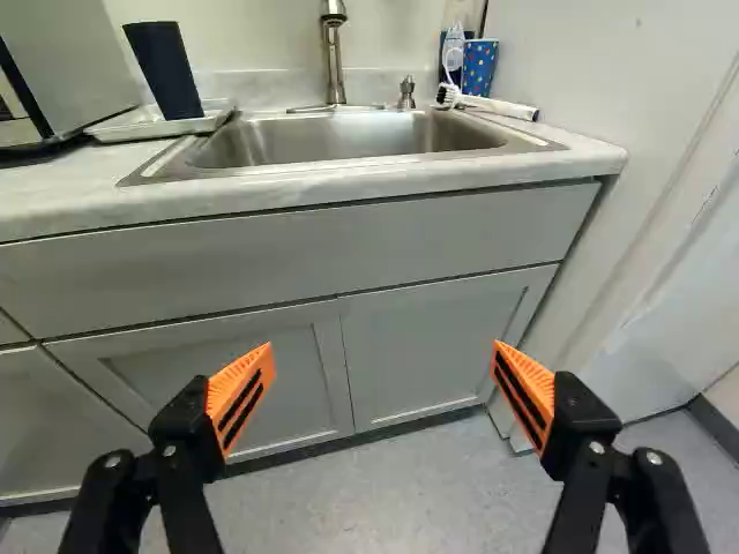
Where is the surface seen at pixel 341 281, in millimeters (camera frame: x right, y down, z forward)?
(-66, -12, 475)

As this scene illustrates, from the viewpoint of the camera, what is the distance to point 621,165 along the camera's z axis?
0.46 metres

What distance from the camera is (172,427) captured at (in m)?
0.10

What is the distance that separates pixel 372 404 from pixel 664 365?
29.57 inches

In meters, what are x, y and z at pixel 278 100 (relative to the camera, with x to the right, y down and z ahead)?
(-0.279, -0.518, 0.759)

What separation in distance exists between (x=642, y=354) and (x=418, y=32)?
3.282 feet

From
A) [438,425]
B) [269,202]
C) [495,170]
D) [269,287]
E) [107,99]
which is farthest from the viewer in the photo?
[438,425]

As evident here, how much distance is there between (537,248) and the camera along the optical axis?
53.7cm

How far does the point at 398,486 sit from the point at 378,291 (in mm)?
641

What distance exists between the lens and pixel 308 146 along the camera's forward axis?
2.394 ft

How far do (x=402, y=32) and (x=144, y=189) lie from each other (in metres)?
0.81

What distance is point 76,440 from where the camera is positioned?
61.4 cm

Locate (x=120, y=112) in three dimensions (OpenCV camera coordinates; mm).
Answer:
(-583, -396, 604)

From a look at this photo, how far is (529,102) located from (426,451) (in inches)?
40.32

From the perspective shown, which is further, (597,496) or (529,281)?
(529,281)

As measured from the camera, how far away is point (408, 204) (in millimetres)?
405

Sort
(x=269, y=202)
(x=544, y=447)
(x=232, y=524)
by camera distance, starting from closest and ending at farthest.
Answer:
(x=544, y=447)
(x=269, y=202)
(x=232, y=524)

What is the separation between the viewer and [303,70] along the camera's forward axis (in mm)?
737

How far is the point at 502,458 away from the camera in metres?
0.86

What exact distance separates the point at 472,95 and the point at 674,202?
54.1 cm

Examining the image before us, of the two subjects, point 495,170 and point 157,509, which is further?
point 157,509

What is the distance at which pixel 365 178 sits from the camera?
0.36 meters

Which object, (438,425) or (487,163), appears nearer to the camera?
(487,163)
